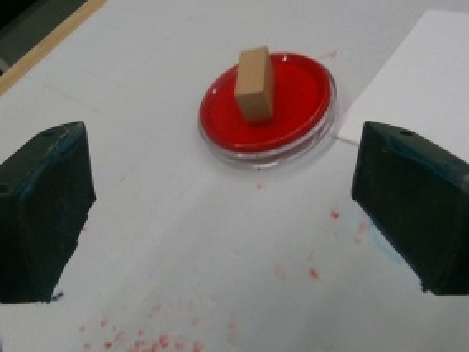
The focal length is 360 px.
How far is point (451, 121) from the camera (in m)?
0.169
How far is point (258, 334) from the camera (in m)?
0.145
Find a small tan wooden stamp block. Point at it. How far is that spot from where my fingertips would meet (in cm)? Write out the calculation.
Where the fingertips would meet: at (220, 151), depth ≈ 10.8 cm
Small tan wooden stamp block: at (255, 85), depth ≈ 17.9 cm
Forward = object depth - fingertip depth = 17.9 - 10.8 = 7.1 cm
Right of the fingertips ≈ 2.0 cm
Down from the fingertips ≈ -3.6 cm
Straight-line distance = √(forward² + right² + down²) = √(7.1² + 2.0² + (-3.6)²) = 8.2 cm
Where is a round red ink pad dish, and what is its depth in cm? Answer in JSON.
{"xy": [301, 95], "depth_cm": 19.8}
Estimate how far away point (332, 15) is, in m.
0.248
